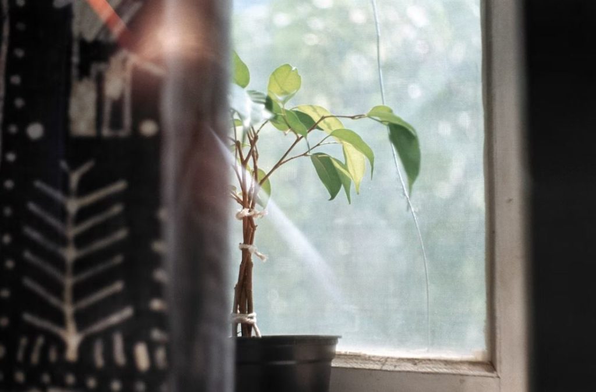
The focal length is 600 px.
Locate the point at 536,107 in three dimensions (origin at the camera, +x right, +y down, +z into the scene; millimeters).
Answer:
(255, -95, 646)

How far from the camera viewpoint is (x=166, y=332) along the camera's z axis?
1.20 feet

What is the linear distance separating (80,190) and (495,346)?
1.70 ft

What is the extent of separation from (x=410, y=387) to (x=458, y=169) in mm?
272

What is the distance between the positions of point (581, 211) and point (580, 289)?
0.08 metres

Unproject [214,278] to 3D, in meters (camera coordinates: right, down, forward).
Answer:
(-0.05, 0.05, 0.38)

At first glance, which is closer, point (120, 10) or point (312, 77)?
point (120, 10)

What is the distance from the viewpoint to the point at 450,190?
0.75 m

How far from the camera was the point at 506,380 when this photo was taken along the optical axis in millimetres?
683

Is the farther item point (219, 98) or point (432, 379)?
point (432, 379)

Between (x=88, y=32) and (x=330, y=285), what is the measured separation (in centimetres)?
49

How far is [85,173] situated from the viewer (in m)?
0.39

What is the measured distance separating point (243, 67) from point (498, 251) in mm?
366

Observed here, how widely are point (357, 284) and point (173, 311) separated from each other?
437 mm

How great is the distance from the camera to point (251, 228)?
71cm

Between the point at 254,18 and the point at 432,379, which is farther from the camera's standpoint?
the point at 254,18

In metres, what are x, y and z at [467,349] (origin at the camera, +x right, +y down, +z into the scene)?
(0.20, 0.19, 0.73)

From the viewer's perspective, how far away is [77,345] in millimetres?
370

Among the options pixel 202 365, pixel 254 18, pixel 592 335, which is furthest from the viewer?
pixel 254 18

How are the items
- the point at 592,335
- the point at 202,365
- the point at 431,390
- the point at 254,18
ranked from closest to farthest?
the point at 202,365, the point at 592,335, the point at 431,390, the point at 254,18

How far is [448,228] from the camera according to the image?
750 millimetres

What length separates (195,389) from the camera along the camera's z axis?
0.37 m

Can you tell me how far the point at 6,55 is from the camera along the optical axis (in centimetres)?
40
